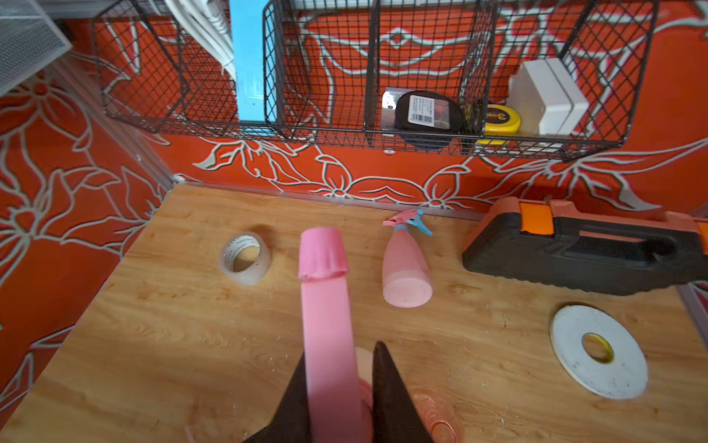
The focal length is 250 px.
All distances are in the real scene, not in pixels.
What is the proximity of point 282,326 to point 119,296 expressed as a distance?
14.62 inches

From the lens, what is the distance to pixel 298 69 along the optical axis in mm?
401

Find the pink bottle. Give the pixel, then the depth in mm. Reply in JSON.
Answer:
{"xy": [406, 268], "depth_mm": 410}

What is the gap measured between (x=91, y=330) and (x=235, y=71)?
22.41 inches

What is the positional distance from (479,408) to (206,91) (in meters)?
0.667

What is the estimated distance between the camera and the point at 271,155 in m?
0.574

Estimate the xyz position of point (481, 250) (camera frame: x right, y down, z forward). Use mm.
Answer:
(214, 50, 391)

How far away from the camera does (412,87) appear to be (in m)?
0.382

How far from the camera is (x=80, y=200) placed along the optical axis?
538mm

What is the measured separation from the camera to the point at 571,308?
0.422 metres

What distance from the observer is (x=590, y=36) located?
0.974ft

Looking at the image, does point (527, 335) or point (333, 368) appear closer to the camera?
point (333, 368)

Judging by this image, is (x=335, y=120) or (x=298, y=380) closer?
(x=298, y=380)

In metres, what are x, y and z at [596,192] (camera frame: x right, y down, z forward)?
(0.473, -0.040, 0.467)

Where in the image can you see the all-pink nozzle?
(323, 253)

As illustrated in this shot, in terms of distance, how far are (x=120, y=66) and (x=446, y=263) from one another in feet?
2.365

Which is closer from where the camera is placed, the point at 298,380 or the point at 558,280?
the point at 298,380

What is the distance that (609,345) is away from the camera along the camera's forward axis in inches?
15.41

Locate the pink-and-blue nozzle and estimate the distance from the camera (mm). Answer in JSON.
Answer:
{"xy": [408, 218], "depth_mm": 542}

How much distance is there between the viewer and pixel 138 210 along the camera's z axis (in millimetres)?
663
